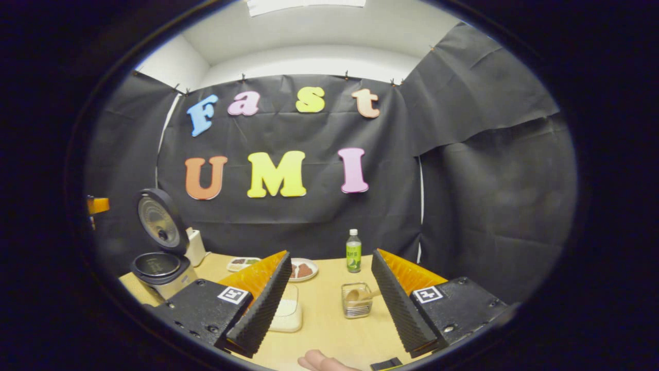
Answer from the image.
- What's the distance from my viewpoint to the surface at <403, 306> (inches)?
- The surface at <403, 306> sits about 2.4 inches away.
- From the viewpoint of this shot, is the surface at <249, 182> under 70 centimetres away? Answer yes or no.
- No.
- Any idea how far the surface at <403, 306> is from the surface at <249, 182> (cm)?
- Somewhere around 98.7 centimetres.
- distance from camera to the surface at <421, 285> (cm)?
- About 7.5 centimetres from the camera.
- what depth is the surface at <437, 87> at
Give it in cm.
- I'd estimate 61.5 centimetres.
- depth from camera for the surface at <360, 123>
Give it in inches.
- Around 39.9 inches.
